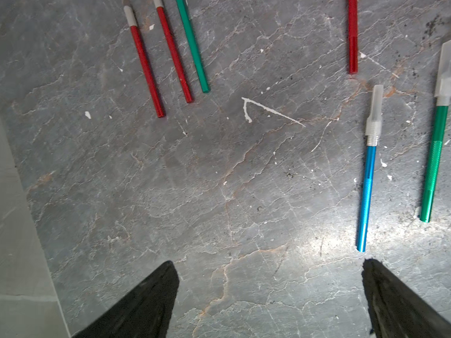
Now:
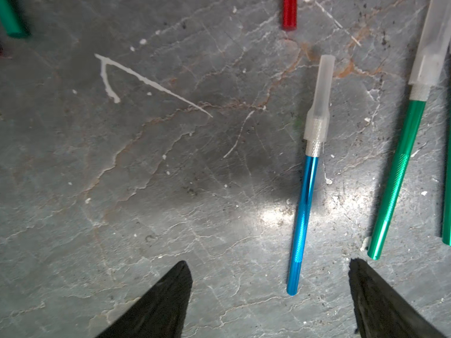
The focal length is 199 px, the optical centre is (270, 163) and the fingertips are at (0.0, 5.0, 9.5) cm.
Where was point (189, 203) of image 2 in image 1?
[288, 183]
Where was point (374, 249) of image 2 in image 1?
[424, 214]
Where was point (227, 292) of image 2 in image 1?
[311, 251]
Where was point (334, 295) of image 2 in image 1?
[395, 257]
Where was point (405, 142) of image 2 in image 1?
[437, 133]
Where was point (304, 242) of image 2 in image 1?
[369, 209]
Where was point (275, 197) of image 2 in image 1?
[346, 177]
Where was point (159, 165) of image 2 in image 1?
[270, 158]
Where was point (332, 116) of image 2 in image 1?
[383, 121]
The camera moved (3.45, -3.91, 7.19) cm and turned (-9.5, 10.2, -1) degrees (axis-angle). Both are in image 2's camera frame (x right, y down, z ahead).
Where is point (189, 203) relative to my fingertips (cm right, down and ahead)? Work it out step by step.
Match in image 1: (288, 183)
Lens distortion: small
Corrected for the turn = (288, 183) rotated by (9.5, -10.2, 1) degrees = (252, 150)
Disparity in x = 252 − 189 = 63 px
Pixels from centre = 252 − 270 = -18 px
Depth = (focal length × move right − pixels from centre × move ahead) / disparity = (199 × 3.45 − (-18) × 7.19) / 63 = (686.55 − (-129.42)) / 63 = 815.97 / 63 = 13.0 cm
Right of the camera = (x − centre x) × depth / focal length = (189 − 270) × 13.0 / 199 = -5.3 cm
Down from the camera = (y − centre y) × depth / focal length = (203 − 163) × 13.0 / 199 = 2.6 cm
From the fingertips = (right, down, depth) − fingertips = (-5.3, 2.6, 13.0) − (0.0, 5.0, 9.5) = (-5.3, -2.4, 3.5) cm
Is that point where the fingertips would close? no
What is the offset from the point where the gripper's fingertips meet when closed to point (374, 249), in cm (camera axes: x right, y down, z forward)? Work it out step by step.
Match in image 1: (424, 214)
Lens distortion: small
Corrected for the turn = (424, 214) rotated by (9.5, -10.2, 1) degrees = (370, 178)
Disparity in y = 178 − 249 = -71 px
Pixels from centre = 178 − 163 = 15 px
Depth = (focal length × move down − pixels from centre × move ahead) / disparity = (199 × (-3.91) − 15 × 7.19) / (-71) = (-778.09 − 107.85) / (-71) = -885.94 / (-71) = 12.5 cm
Right of the camera ≈ 6.5 cm
Down from the camera ≈ 5.1 cm
From the fingertips = (right, down, depth) − fingertips = (6.5, 5.1, 12.5) − (0.0, 5.0, 9.5) = (6.5, 0.1, 3.0) cm
Is that point where the fingertips would close? no
